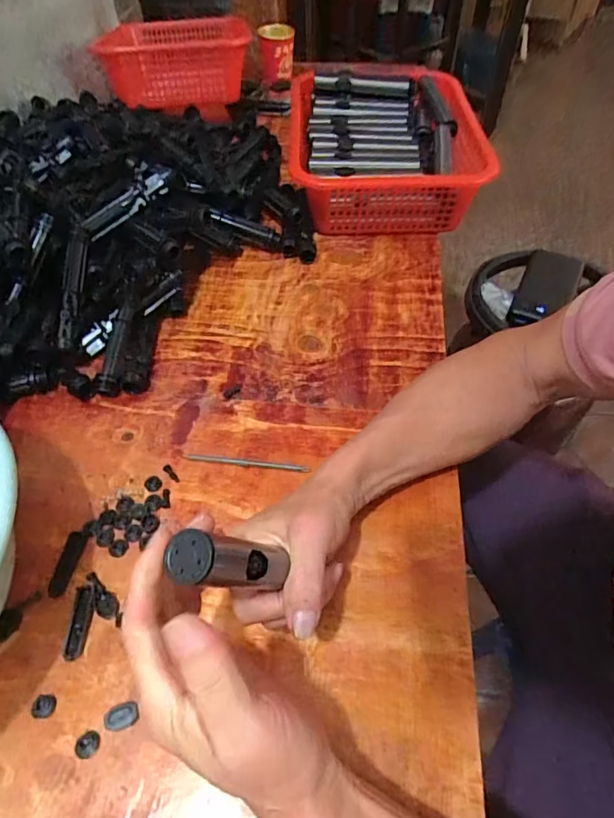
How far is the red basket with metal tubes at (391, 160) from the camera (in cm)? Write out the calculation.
Edges: (288, 160), (499, 160)
Actual size ~ 30.6 cm
Size in pixels = 499 - 288 = 211 px
Focal length ~ 490 px
Distance = focal length * actual size / size in pixels = 490 * 30.6 / 211 = 71.1 cm
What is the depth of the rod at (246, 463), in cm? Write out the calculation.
Edges: (185, 455), (309, 471)
Actual size ~ 11.3 cm
Size in pixels = sqrt((309 - 185)**2 + (471 - 455)**2) = 125 px
Distance = focal length * actual size / size in pixels = 490 * 11.3 / 125 = 44.3 cm
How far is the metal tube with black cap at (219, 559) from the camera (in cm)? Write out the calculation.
Edges: (165, 551), (287, 576)
Actual size ~ 6.7 cm
Size in pixels = sqrt((287 - 165)**2 + (576 - 551)**2) = 125 px
Distance = focal length * actual size / size in pixels = 490 * 6.7 / 125 = 26.3 cm
